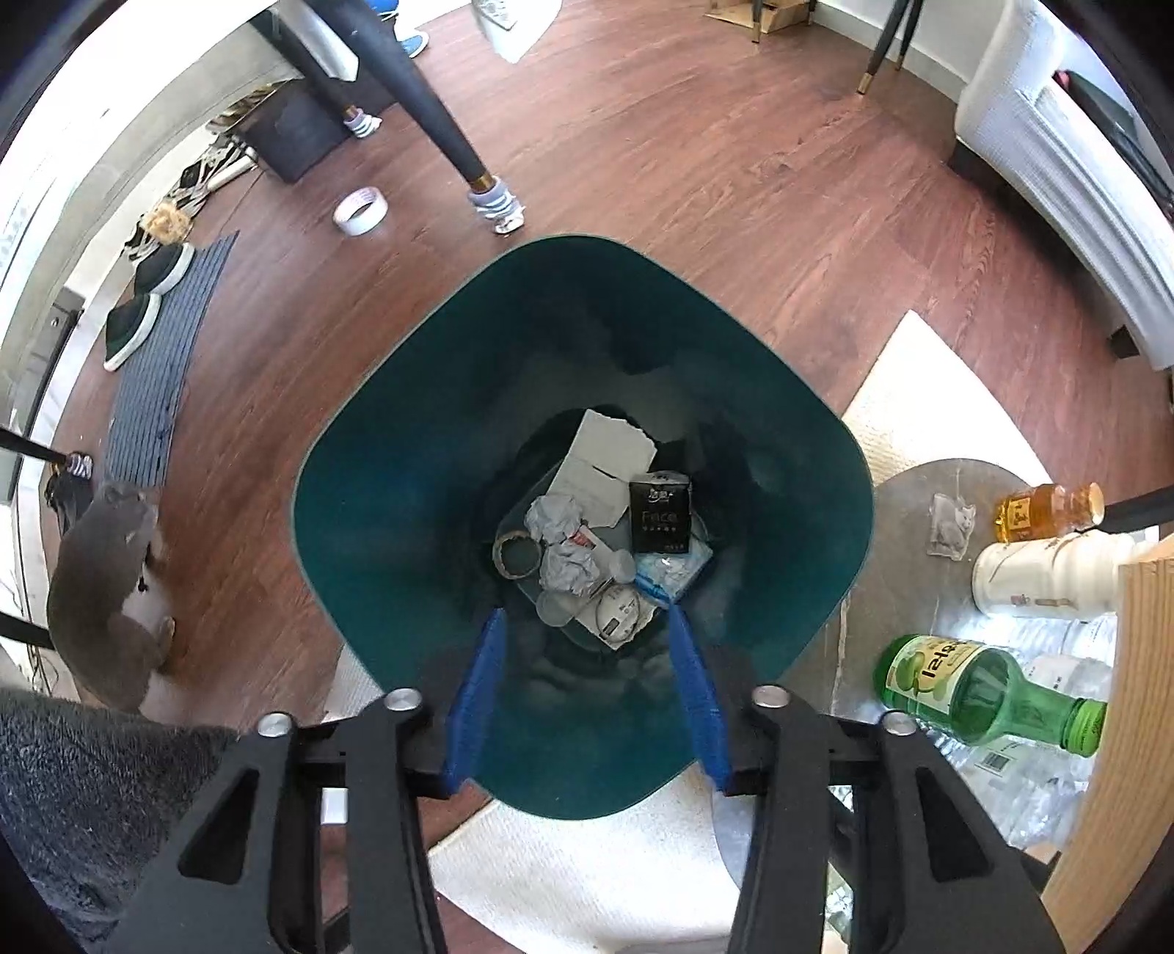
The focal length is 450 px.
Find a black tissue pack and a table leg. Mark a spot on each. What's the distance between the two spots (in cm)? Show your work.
Black tissue pack: at (658, 511), depth: about 38.9 cm
Table leg: at (456, 147), depth: about 37.7 cm
Gap across the image: about 45.3 cm
Depth gap = 38.9 - 37.7 = 1.2 cm
Distance = sqrt(gap across the image^2 + depth gap^2) = sqrt(45.3^2 + 1.2^2) = 45.3 cm
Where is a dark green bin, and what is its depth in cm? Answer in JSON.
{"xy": [382, 470], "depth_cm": 24.5}
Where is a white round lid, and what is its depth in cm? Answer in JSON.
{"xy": [622, 610], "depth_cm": 42.5}
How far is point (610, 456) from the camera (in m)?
0.409
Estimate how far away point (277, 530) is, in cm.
49.2
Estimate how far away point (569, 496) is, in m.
0.432
